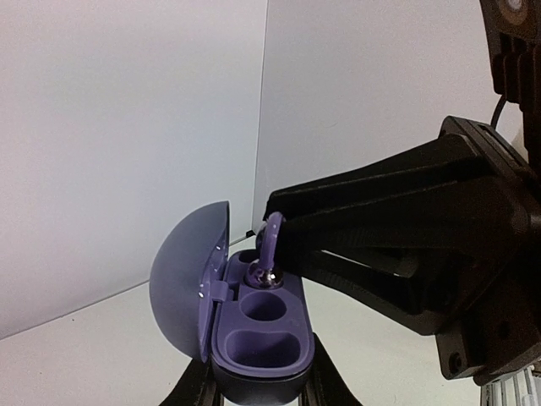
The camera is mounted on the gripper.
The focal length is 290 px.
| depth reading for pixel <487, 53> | 19.0 inches |
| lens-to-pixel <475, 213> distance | 2.4 inches |
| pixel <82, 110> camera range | 17.1 inches |
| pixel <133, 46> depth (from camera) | 18.8 inches |
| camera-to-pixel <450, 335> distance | 3.2 inches |
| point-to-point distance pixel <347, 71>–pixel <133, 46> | 21.0 inches |
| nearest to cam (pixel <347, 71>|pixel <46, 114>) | pixel <46, 114> |
